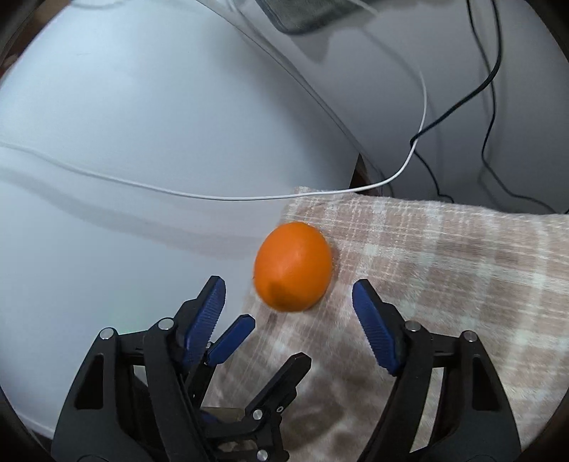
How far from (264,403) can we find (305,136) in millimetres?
292

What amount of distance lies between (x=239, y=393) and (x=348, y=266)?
0.653ft

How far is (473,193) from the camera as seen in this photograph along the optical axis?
0.300 meters

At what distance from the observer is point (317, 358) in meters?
0.164

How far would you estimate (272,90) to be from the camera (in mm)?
234

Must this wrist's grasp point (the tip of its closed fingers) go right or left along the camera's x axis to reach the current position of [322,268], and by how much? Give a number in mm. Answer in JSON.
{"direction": "right", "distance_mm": 25}

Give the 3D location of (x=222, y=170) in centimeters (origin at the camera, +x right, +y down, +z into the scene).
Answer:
(-6.4, -5.5, 21.1)

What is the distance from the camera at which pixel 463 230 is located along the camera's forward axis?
0.394 feet

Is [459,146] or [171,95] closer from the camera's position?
[171,95]

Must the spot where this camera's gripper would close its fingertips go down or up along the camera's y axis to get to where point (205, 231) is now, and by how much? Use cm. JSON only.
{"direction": "up", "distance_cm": 3.0}

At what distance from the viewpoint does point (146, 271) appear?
169 mm

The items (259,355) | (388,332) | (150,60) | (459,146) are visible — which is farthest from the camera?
(459,146)

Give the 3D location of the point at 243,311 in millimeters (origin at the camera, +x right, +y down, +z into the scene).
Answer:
(-51, 103, 244)

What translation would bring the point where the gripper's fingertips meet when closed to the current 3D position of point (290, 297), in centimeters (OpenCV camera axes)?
(0.2, 1.7, 2.5)

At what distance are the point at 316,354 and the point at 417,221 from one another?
14.0 centimetres

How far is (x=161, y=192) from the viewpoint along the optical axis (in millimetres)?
173

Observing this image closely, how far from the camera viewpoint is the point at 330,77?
0.777ft

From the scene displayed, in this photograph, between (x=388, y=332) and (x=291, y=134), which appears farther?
(x=291, y=134)

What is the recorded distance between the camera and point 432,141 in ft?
0.852

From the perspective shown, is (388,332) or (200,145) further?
(200,145)

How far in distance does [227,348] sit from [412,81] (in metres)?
0.339

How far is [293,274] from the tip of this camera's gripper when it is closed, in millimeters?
25

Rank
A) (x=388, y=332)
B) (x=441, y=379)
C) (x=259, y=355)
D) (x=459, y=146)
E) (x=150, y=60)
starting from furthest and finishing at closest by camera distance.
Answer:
1. (x=459, y=146)
2. (x=259, y=355)
3. (x=150, y=60)
4. (x=441, y=379)
5. (x=388, y=332)

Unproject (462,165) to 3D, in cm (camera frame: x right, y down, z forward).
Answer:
(28.7, -9.7, 26.2)

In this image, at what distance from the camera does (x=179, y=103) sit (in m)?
0.167

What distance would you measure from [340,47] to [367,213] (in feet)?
0.631

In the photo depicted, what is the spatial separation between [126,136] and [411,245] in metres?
0.252
